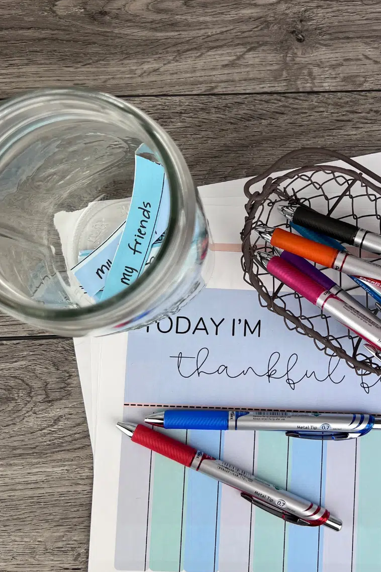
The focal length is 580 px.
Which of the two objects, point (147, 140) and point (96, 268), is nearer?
point (147, 140)

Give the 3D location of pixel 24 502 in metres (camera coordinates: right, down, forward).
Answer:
(-0.13, 0.17, 0.44)

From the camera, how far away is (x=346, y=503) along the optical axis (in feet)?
1.41

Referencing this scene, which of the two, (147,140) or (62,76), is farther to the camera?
(62,76)

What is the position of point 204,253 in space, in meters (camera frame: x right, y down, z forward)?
(0.01, -0.02, 0.38)

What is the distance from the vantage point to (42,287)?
1.18 ft

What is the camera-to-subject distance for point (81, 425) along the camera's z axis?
0.44m

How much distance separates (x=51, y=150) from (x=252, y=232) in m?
0.16

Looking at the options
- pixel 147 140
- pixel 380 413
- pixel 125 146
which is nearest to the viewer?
pixel 147 140

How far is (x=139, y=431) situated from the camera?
1.41 ft

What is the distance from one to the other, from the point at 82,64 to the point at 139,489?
1.08ft

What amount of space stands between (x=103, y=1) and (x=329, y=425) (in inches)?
14.5

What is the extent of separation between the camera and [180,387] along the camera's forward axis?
0.44 m

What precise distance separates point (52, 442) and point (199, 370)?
0.42 feet

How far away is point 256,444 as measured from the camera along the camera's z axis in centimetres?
44

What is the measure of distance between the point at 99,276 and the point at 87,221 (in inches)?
1.8

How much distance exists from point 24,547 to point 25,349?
153mm

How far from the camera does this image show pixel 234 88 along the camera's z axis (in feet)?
1.48

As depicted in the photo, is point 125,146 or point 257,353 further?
point 257,353

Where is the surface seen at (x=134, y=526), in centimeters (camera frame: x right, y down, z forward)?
(-4, 18, 43)

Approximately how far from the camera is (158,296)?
0.96 feet

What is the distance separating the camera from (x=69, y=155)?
36 cm

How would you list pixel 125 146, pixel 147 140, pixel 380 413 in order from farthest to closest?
pixel 380 413
pixel 125 146
pixel 147 140
